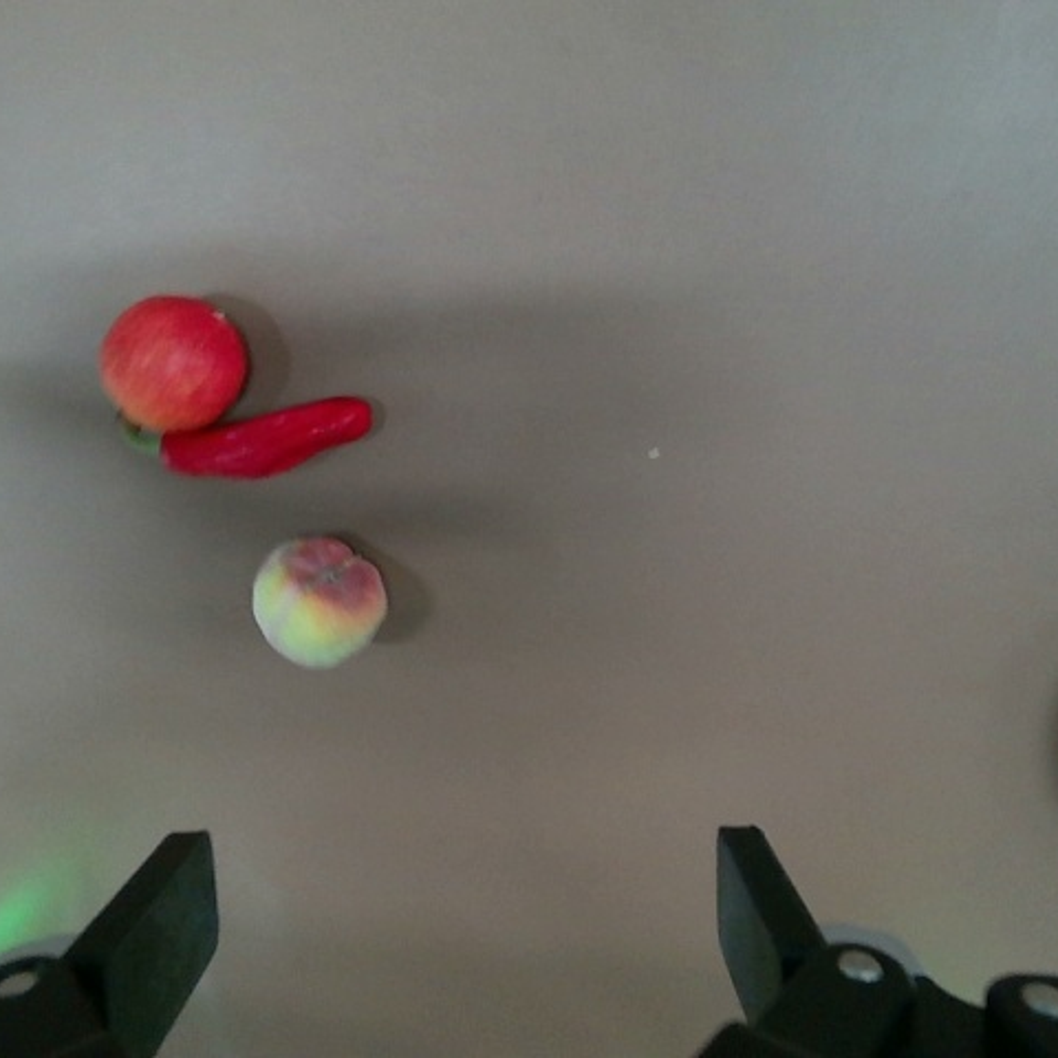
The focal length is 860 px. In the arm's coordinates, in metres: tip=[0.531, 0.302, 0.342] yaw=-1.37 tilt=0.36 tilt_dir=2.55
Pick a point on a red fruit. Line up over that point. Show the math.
Red fruit: pixel (173, 353)
Spot straight below the gripper: (656, 423)
Offset right in the image ≈ -0.269 m
Offset up in the image ≈ 0.038 m
Image right, in the arm's axes = (cos(yaw), sin(yaw)) = (cos(-1.37), sin(-1.37)) = (0.199, -0.980)
Image up, in the arm's axes = (-sin(yaw), cos(yaw)) = (0.980, 0.199)
Move = offset right · image right + offset up · image up = -0.269 · (0.199, -0.980) + 0.038 · (0.980, 0.199) = (-0.016, 0.271) m
Goal = tip + move = (0.531, 0.302) + (-0.016, 0.271) = (0.515, 0.573) m
Length of the move = √((-0.016)² + 0.271²) = 0.271 m
Lined up to begin with (within 0.02 m)? 0.271 ≥ 0.02, so no
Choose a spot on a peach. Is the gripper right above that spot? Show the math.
Peach: pixel (320, 596)
Spot straight below the gripper: (656, 423)
Offset right in the image ≈ -0.191 m
Offset up in the image ≈ -0.104 m
Image right, in the arm's axes = (cos(yaw), sin(yaw)) = (cos(-1.37), sin(-1.37)) = (0.199, -0.980)
Image up, in the arm's axes = (-sin(yaw), cos(yaw)) = (0.980, 0.199)
Move = offset right · image right + offset up · image up = -0.191 · (0.199, -0.980) + (-0.104) · (0.980, 0.199) = (-0.140, 0.166) m
Goal = tip + move = (0.531, 0.302) + (-0.140, 0.166) = (0.391, 0.468) m
Length of the move = √((-0.140)² + 0.166²) = 0.217 m
Lined up (within 0.02 m)? 0.217 ≥ 0.02, so no
